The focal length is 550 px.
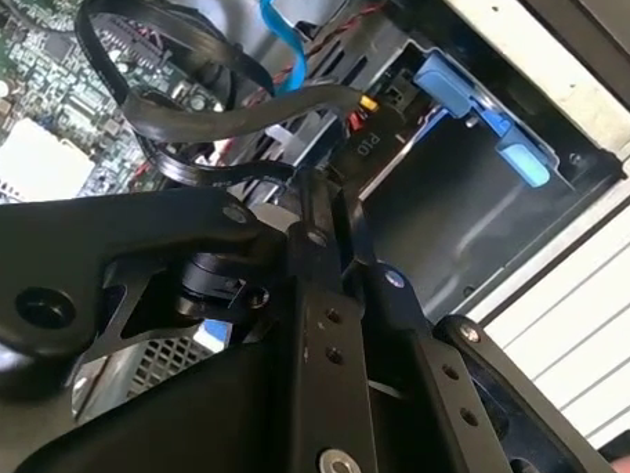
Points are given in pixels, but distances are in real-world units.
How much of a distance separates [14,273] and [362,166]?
0.356 ft

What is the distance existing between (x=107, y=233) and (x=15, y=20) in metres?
0.24

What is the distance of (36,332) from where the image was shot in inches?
2.66

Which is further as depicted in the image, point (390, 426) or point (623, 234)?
point (623, 234)

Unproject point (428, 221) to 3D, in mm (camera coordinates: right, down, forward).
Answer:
(47, -6, 229)

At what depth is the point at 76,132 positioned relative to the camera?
29.3 cm

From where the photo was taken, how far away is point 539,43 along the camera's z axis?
130mm

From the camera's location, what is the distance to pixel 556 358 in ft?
1.27

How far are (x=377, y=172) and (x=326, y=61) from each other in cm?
5.4

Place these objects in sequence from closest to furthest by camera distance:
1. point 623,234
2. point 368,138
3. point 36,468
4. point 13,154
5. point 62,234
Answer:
point 36,468, point 62,234, point 368,138, point 13,154, point 623,234

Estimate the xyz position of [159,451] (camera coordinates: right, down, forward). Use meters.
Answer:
(-0.019, 0.026, 0.066)

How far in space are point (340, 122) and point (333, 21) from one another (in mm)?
54

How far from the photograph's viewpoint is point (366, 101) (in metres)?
0.15

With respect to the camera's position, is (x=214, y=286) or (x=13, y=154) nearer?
(x=214, y=286)

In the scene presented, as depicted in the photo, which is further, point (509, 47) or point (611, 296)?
point (611, 296)

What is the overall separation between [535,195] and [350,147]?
66mm

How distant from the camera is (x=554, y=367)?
39.2cm

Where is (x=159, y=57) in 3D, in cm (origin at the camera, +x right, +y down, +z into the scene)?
(-7.9, -9.1, 27.3)

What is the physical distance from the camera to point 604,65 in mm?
133

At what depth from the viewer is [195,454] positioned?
0.223ft

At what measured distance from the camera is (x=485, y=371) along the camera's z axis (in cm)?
10.8

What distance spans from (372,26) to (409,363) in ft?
0.38

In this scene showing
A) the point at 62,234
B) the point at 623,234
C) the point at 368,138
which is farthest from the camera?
the point at 623,234
